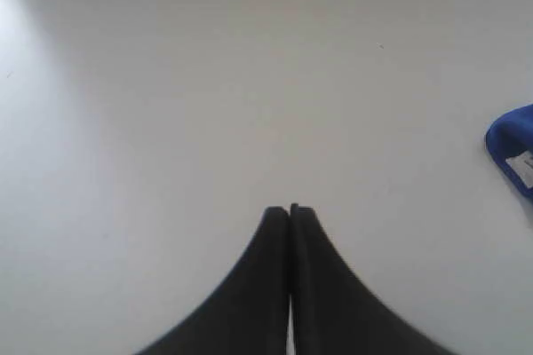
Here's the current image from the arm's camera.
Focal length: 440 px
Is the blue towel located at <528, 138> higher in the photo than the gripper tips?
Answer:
Yes.
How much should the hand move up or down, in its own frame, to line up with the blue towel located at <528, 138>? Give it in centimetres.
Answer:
It's 2.7 centimetres down in the gripper's frame.
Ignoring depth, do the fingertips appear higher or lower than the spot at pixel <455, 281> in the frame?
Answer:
The fingertips are higher in the frame.
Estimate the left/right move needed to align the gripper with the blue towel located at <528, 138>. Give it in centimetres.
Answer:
About 14.1 centimetres right.
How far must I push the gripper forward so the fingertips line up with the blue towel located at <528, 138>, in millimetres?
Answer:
Estimated 137 millimetres.
